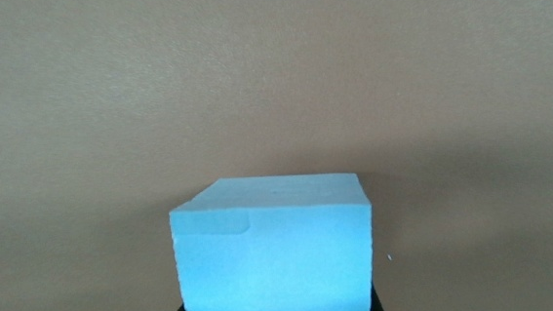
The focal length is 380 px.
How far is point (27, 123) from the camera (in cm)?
18.1
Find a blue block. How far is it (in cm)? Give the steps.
Position in the image: (274, 250)
Opposite edges: (179, 283), (371, 277)
Size in pixels = sqrt((371 - 179)^2 + (283 - 277)^2) = 192 px
Real size ≈ 5.9 cm
Distance from the camera = focal length * real size / size in pixels = 380 * 5.9 / 192 = 11.7 cm
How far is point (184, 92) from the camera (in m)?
0.180
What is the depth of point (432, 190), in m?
0.186
